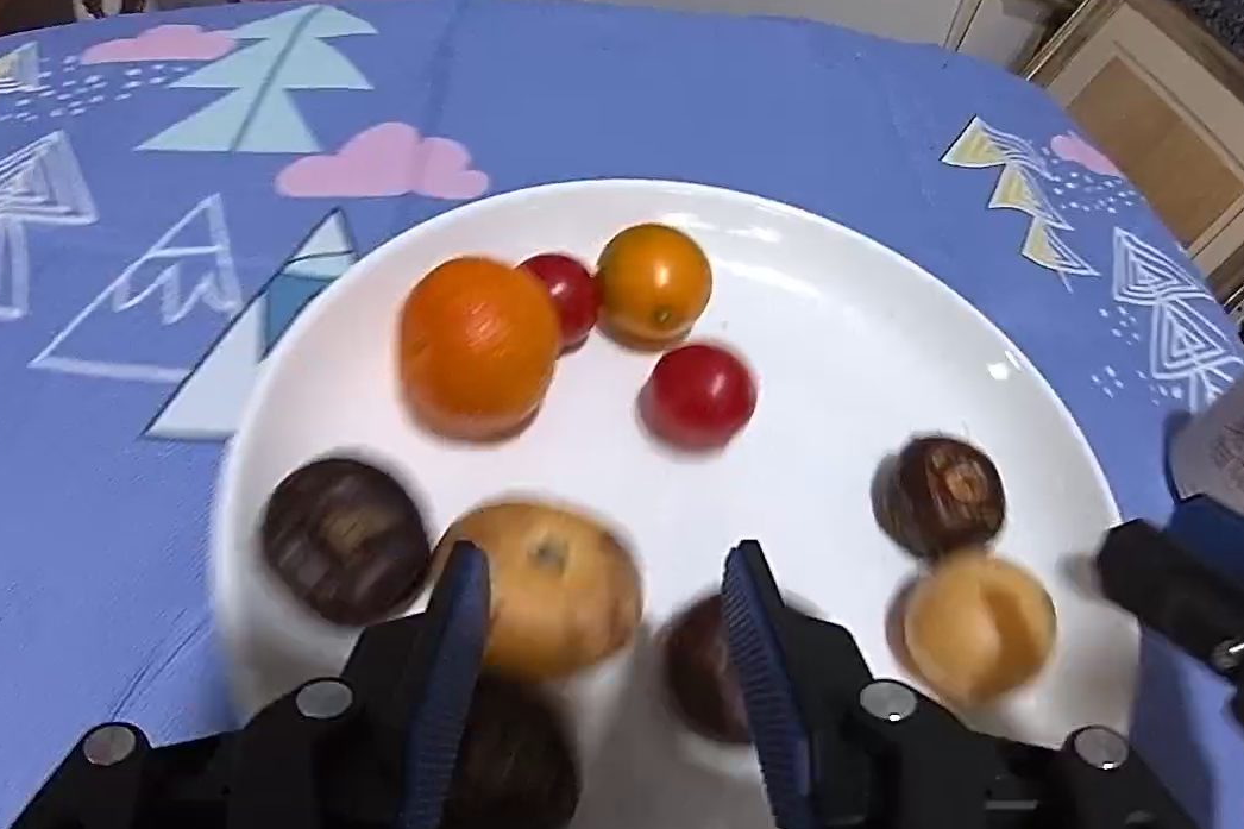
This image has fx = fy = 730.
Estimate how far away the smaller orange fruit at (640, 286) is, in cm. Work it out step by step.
True size ≈ 3.6 cm
Endpoints: (598, 286), (711, 286)
Size in the image = 711 - 598 = 113 px
Depth = focal length × true size / size in the image = 730 × 3.6 / 113 = 23.3 cm
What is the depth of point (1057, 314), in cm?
31.5
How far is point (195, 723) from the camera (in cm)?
14.9
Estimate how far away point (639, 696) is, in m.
0.168
